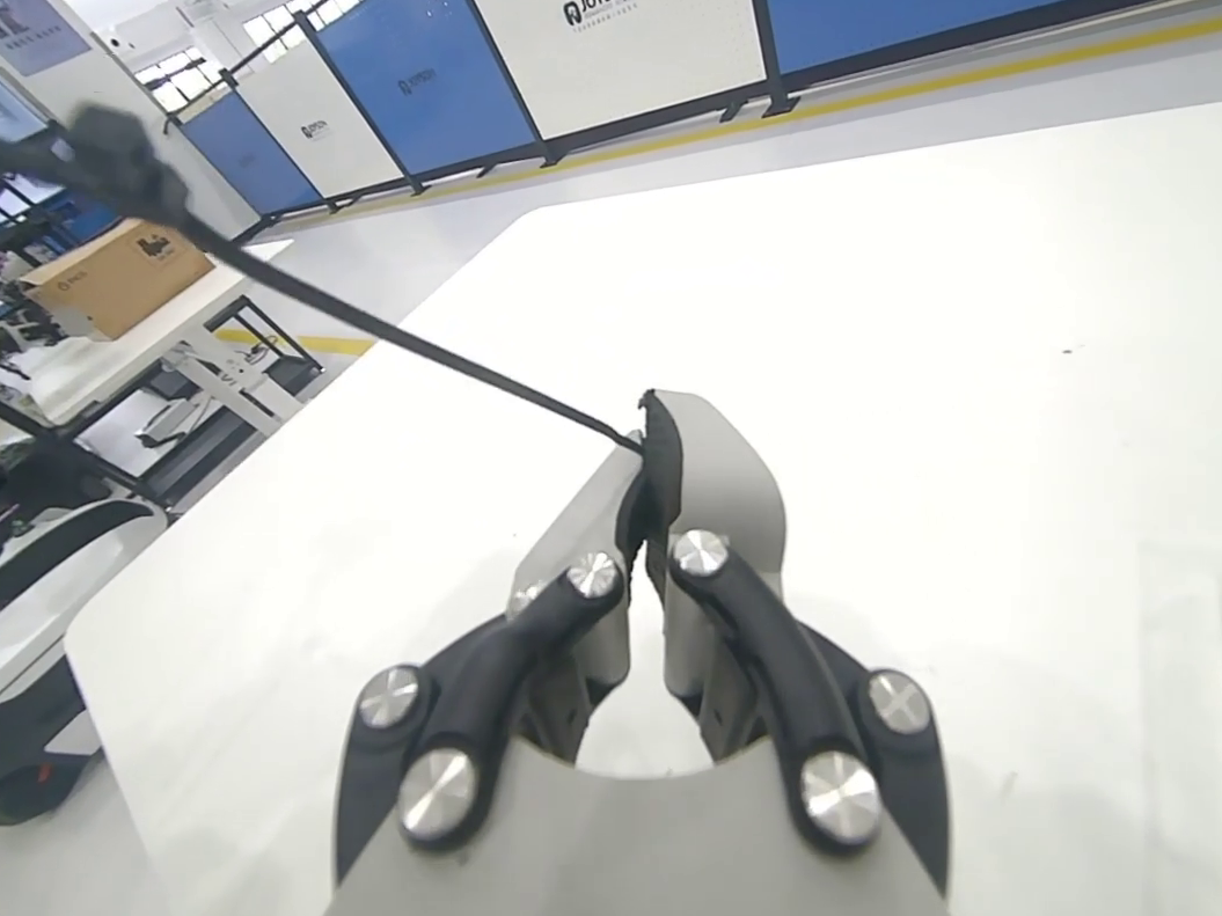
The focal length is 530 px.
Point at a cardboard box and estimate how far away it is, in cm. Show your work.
Location: (101, 288)
Edge pixels: (93, 240), (146, 316)
Size in pixels = sqrt((146 - 93)^2 + (316 - 240)^2) = 93 px
Physical size ≈ 19.0 cm
Distance = focal length * physical size / size in pixels = 530 * 19.0 / 93 = 108.3 cm
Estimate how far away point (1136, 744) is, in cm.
14.4
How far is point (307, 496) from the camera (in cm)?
37.9
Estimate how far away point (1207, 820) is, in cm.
13.0
